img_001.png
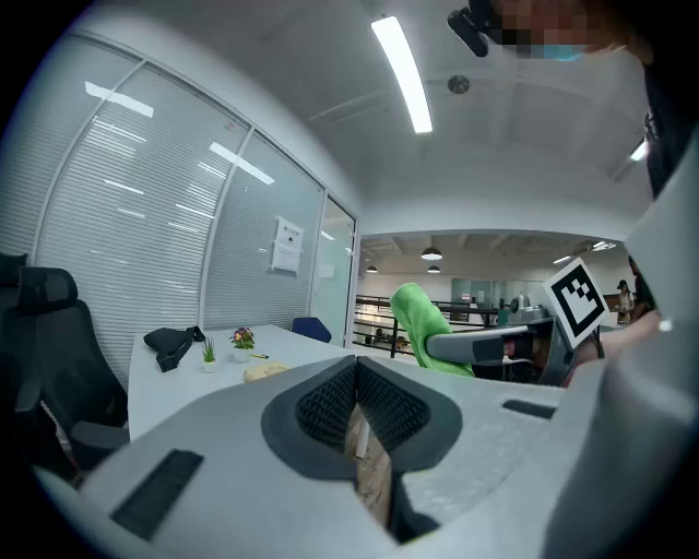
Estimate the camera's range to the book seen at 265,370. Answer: Approx. 0.50 m.
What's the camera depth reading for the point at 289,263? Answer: Approx. 1.52 m.
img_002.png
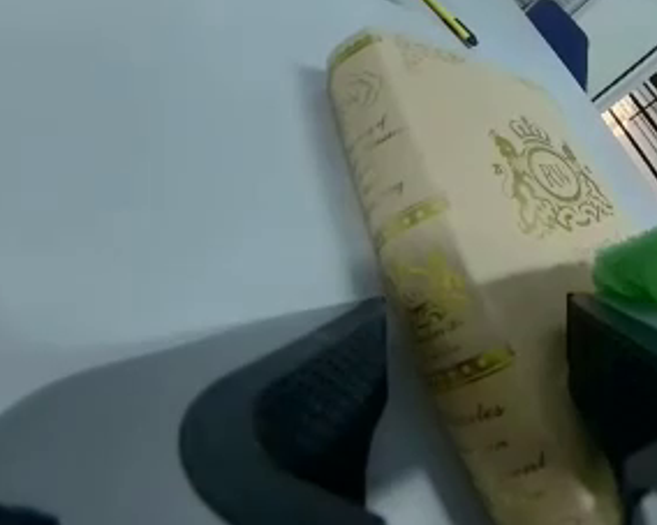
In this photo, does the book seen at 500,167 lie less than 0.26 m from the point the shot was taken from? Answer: Yes.
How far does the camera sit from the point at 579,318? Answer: Approx. 0.08 m.
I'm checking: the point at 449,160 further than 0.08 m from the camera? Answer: Yes.
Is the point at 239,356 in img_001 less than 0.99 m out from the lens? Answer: Yes.
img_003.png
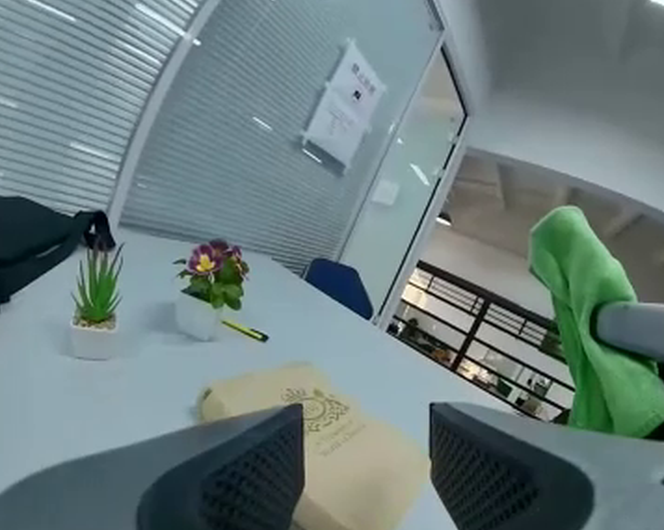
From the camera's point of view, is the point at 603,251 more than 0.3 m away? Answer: No.
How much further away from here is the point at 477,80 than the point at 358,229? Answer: Approx. 0.34 m.
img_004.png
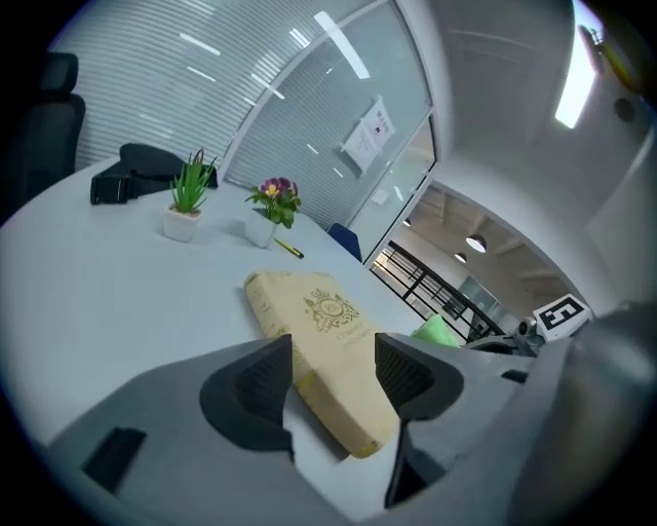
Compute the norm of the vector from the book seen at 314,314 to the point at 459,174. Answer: Approx. 2.77 m.
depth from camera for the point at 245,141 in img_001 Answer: Approx. 0.96 m.
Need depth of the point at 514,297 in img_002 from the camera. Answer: Approx. 0.11 m.
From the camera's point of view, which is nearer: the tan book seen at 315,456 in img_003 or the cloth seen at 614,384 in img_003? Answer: The cloth.
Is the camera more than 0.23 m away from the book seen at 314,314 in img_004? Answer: No.
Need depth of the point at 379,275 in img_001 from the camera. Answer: Approx. 4.68 m.
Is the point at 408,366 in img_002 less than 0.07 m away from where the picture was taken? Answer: No.
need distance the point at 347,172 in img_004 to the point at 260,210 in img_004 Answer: Approx. 0.95 m.
